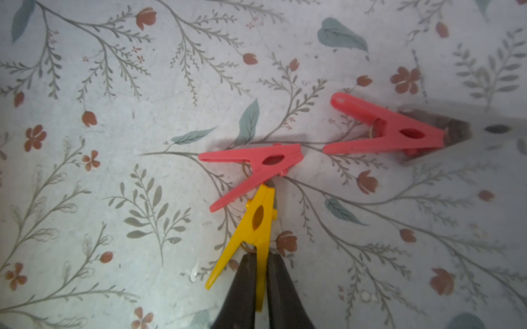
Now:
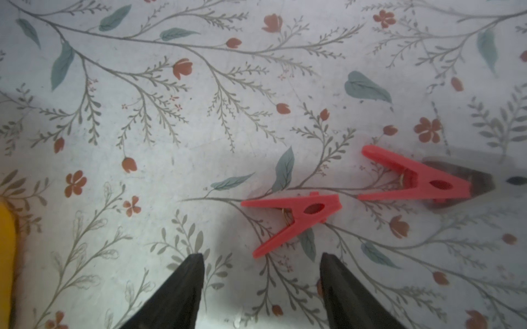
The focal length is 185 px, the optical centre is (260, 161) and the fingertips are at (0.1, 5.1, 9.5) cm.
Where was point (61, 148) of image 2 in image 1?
[21, 102]
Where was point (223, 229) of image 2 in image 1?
[182, 183]
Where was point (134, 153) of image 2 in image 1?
[94, 106]
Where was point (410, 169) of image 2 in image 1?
[380, 118]
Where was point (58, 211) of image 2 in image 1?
[18, 166]
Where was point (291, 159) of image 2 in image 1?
[256, 112]
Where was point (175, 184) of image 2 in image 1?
[135, 138]
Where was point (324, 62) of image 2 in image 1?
[297, 9]
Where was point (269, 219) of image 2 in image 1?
[230, 174]
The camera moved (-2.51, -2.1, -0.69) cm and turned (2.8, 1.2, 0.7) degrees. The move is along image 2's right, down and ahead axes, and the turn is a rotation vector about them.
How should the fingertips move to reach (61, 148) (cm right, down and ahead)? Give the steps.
Match in image 1: (21, 102)
Lens distortion: small
Corrected for the turn = (21, 102) rotated by (-2.8, -1.2, -0.7) degrees = (13, 113)
Parallax in x = 13 - 61 = -48 px
Pixels from centre = 13 - 260 = -247 px
Depth = (focal length · move right - pixels from centre · move ahead) / parallax = (185 · (-2.51) - (-247) · (-0.69)) / (-48) = (-464.35 - 170.43) / (-48) = -634.78 / (-48) = 13.2 cm
Right of the camera = (x - centre x) · depth / focal length = (61 - 260) · 13.2 / 185 = -14.2 cm
Down from the camera = (y - centre y) · depth / focal length = (148 - 161) · 13.2 / 185 = -0.9 cm
Offset = (right, down, depth) - fingertips = (-14.2, -0.9, 13.2) - (0.1, 5.1, 9.5) = (-14.3, -6.0, 3.7) cm
Is that point where the fingertips would close? no
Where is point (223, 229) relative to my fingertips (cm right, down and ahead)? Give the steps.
Match in image 1: (182, 183)
Lens distortion: small
Corrected for the turn = (182, 183) rotated by (-2.8, -1.2, -0.7) degrees = (177, 193)
Parallax in x = 177 - 223 = -46 px
Pixels from centre = 177 - 260 = -83 px
Depth = (focal length · move right - pixels from centre · move ahead) / parallax = (185 · (-2.51) - (-83) · (-0.69)) / (-46) = (-464.35 - 57.27) / (-46) = -521.62 / (-46) = 11.3 cm
Right of the camera ≈ -2.3 cm
Down from the camera ≈ 3.8 cm
Offset = (right, down, depth) - fingertips = (-2.3, 3.8, 11.3) - (0.1, 5.1, 9.5) = (-2.4, -1.3, 1.8) cm
Is that point where the fingertips would close? no
